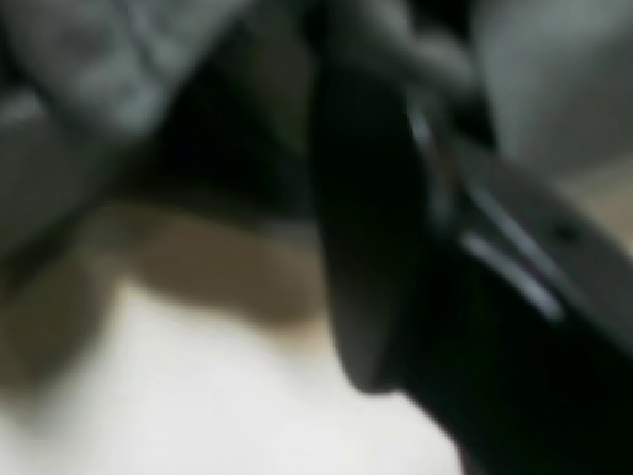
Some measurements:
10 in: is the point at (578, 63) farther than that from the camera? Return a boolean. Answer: False
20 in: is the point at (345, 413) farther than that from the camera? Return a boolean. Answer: False
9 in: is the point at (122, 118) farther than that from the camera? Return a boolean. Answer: False
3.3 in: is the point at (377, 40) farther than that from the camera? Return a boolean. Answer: True
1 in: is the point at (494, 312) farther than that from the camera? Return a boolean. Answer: True
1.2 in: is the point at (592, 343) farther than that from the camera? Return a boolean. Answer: True
